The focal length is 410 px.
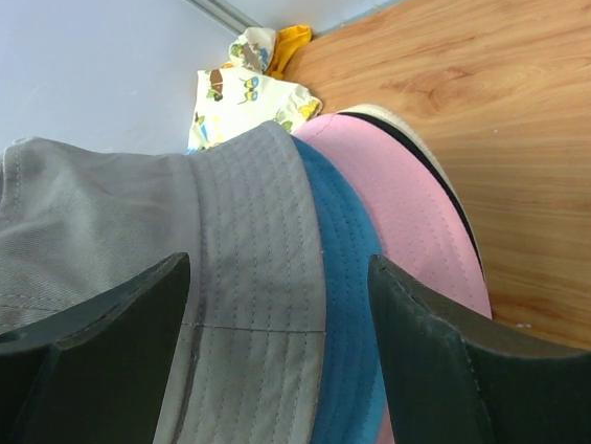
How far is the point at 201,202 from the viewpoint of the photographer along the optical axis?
0.558ft

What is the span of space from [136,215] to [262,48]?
24.35 inches

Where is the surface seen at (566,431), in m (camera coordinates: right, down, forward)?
(0.032, 0.024, 0.048)

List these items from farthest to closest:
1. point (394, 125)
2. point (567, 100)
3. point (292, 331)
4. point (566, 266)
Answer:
point (567, 100), point (566, 266), point (394, 125), point (292, 331)

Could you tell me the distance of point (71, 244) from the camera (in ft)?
0.47

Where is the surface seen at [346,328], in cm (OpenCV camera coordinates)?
(2.0, 4.2, 16.2)

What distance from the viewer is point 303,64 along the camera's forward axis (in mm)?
699

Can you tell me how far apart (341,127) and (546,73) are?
20.2 centimetres

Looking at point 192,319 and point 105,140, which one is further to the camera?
point 105,140

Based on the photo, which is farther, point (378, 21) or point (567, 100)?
point (378, 21)

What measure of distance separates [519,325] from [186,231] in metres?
0.23

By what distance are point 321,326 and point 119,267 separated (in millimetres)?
75

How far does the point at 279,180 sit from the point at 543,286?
205 millimetres

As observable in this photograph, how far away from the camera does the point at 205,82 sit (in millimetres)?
708

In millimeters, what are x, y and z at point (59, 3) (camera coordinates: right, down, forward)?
(-380, -351, 637)

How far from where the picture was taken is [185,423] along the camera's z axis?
0.14 metres

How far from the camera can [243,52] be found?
67.8 centimetres

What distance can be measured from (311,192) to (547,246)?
198 millimetres

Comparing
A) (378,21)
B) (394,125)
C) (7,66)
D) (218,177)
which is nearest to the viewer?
(218,177)

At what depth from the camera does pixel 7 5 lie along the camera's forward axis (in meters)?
0.60

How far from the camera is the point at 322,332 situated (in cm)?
14.8

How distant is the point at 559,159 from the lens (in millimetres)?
291

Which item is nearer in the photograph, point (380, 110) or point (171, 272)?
point (171, 272)
